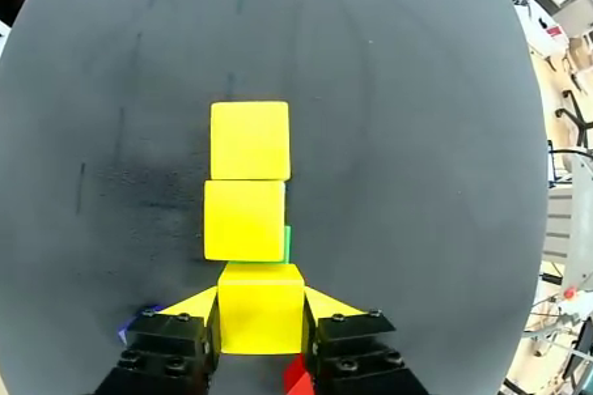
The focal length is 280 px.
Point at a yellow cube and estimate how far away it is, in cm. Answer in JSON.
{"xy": [249, 131], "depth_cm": 10.6}
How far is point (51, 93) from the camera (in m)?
0.195
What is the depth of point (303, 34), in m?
0.199
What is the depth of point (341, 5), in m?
0.200
